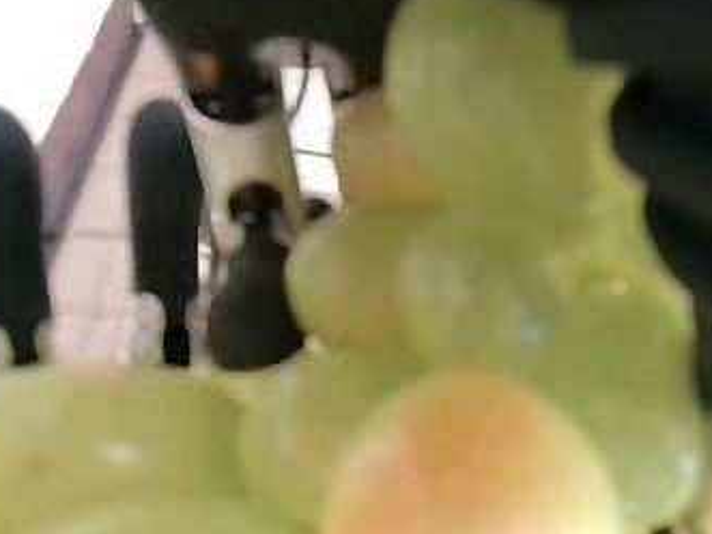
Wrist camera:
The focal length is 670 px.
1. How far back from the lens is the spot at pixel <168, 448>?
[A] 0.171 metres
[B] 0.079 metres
B
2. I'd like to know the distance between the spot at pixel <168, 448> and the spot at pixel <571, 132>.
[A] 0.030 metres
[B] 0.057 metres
B
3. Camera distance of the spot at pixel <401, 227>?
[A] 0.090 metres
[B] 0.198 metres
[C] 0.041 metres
A
